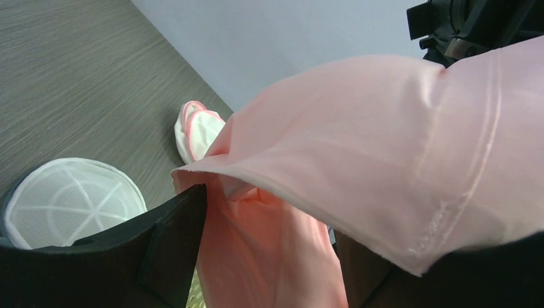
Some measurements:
After going 16 cm forward, am I still short of the round laundry bag at (76, 197)? (Y/N)
N.
The round laundry bag at (76, 197): left or right of the hand?
Left.
